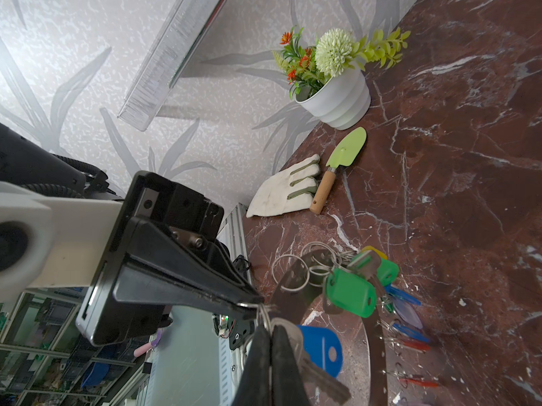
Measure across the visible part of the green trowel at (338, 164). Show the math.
Actual size ≈ 19.0 cm
Opposite edges: (310, 208), (362, 127)
Apparent size = √((362 − 310)² + (208 − 127)²) = 96 px
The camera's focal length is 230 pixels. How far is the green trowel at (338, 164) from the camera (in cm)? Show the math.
Distance from the camera = focal length × actual size / apparent size = 230 × 19.0 / 96 = 45.5 cm
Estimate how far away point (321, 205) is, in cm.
43.9
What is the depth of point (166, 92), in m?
0.486
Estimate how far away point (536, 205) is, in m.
0.220
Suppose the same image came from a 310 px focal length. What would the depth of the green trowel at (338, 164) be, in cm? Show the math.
Distance from the camera = focal length × actual size / apparent size = 310 × 19.0 / 96 = 61.4 cm
